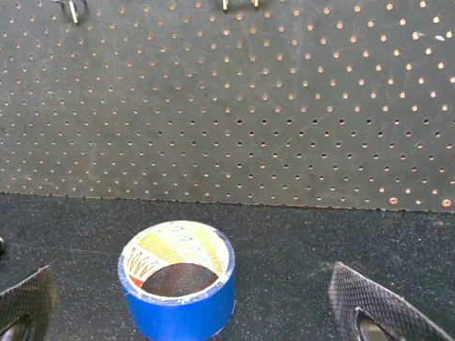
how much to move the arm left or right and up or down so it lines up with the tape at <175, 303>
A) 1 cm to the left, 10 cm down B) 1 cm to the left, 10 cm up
A
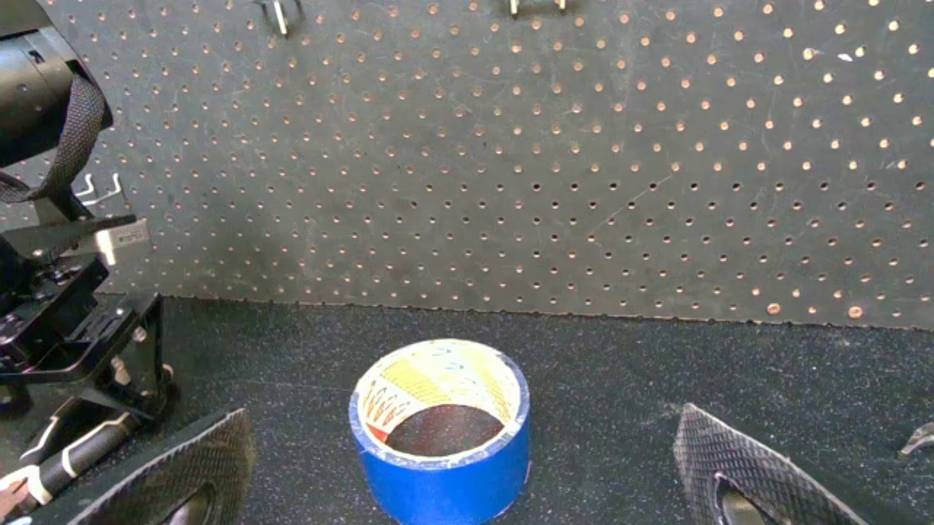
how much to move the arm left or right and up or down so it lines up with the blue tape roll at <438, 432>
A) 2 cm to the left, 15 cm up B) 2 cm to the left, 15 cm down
B
